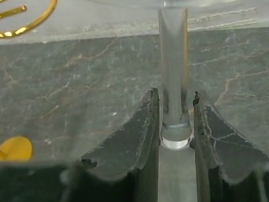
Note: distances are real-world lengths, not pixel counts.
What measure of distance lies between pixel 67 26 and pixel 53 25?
2.8 cm

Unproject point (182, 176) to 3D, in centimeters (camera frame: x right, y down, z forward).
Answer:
(6.0, 9.0, 42.6)

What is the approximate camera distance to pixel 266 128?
0.41 m

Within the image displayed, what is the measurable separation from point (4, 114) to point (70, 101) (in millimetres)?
128

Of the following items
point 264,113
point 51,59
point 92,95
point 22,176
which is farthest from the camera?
point 51,59

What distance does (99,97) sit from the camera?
55.6cm

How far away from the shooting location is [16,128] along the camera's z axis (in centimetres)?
58.9

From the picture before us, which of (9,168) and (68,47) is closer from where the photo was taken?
(9,168)

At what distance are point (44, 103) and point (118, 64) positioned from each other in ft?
0.45

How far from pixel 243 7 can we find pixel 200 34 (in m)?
0.08

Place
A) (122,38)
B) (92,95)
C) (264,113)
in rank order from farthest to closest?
(122,38)
(92,95)
(264,113)

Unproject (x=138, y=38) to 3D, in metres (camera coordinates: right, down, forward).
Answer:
(0.008, -0.110, 0.599)

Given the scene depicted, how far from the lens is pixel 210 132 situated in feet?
0.31

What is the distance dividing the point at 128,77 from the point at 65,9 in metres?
0.18

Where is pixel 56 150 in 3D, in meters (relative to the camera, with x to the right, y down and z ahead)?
(-0.112, 0.070, 0.530)

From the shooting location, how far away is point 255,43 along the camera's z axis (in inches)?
19.38

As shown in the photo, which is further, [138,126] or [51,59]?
[51,59]

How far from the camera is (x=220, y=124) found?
10.0cm

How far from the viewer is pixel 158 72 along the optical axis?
0.53 m

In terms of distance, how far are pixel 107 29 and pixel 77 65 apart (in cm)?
8.4

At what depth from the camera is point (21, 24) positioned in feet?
2.23

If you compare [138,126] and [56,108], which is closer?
[138,126]

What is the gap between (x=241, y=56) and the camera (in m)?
0.49
